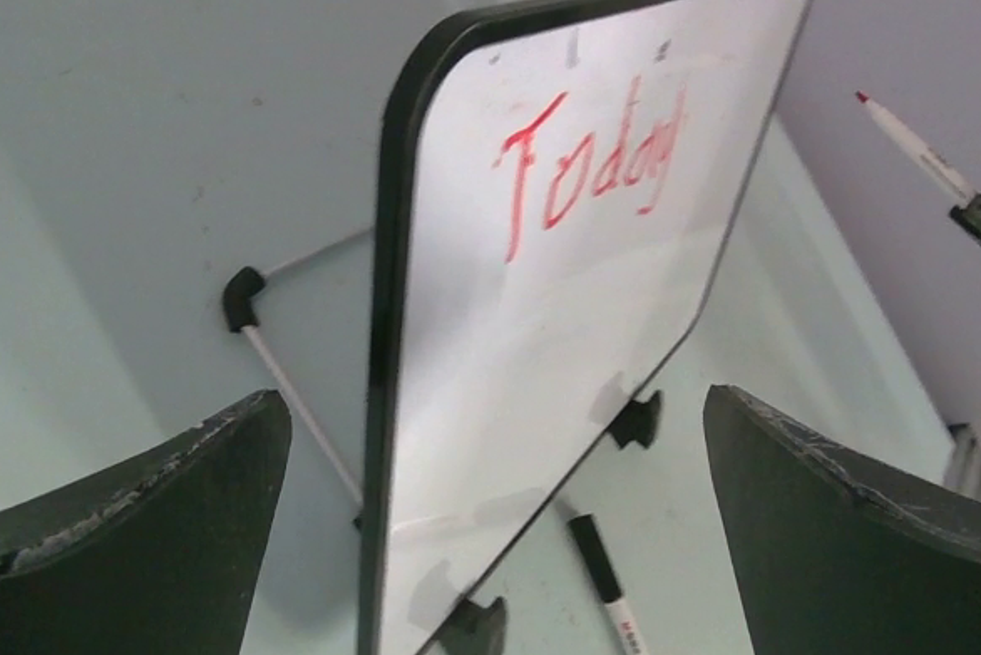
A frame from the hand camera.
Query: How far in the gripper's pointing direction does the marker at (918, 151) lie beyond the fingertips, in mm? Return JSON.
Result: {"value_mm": 215}
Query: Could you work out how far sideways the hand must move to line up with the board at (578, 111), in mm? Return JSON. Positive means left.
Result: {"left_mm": -20}
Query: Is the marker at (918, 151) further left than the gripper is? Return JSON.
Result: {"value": false}
